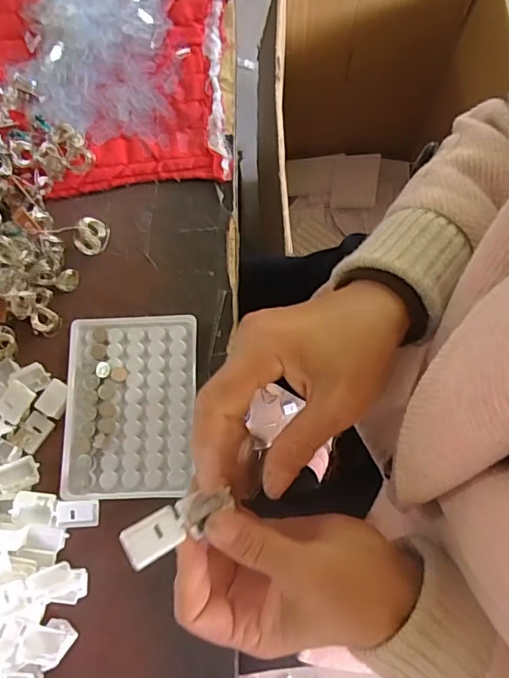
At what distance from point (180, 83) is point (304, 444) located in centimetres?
34.1

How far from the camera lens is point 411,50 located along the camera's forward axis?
850 mm

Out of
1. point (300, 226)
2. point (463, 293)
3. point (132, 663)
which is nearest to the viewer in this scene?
point (463, 293)

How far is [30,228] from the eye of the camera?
360 millimetres

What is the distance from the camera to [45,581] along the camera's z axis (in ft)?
1.011

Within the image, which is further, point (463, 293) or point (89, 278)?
point (89, 278)

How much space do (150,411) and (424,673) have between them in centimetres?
22.5

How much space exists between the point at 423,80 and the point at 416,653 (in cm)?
94.2

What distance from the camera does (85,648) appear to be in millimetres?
321

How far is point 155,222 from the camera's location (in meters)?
0.403

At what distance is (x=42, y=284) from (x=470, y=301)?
0.983ft

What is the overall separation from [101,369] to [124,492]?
3.48 inches

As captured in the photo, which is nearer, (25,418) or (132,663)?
(132,663)

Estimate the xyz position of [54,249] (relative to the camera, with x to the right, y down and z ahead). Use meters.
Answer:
(-0.157, -0.070, 0.388)

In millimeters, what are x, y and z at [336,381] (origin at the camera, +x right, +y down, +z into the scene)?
(40, 21, 246)

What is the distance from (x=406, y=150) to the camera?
107.9 cm

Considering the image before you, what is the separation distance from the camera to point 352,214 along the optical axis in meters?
1.077

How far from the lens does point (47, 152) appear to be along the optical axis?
40.6 cm

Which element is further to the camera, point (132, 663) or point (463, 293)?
point (132, 663)

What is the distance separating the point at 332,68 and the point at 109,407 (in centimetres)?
79.1

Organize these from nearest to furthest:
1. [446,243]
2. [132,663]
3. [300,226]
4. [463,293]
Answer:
[463,293]
[446,243]
[132,663]
[300,226]

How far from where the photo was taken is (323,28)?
2.674 ft

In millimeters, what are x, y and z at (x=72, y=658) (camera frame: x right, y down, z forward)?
(-119, 208, 319)
